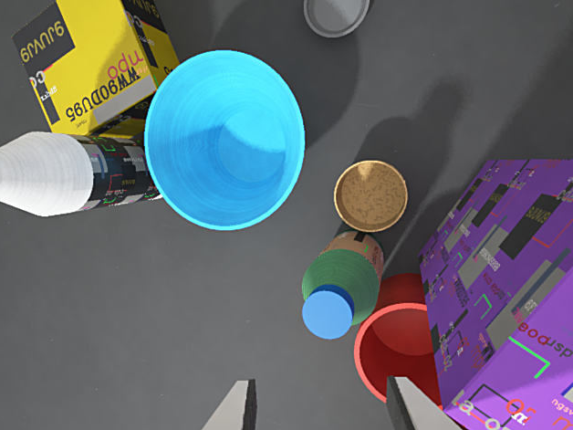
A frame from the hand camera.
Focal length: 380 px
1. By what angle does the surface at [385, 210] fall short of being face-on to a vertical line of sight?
roughly 0°
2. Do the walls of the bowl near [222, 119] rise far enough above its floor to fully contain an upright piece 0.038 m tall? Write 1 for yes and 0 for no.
1
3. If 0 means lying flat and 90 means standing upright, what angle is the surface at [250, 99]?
roughly 64°
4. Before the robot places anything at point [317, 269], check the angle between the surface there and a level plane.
roughly 65°
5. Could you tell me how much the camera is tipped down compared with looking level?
roughly 71°
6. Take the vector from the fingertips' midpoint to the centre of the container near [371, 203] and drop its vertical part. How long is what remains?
roughly 0.054 m
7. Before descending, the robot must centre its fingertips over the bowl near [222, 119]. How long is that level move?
roughly 0.155 m
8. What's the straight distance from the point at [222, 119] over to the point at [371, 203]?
roughly 0.168 m
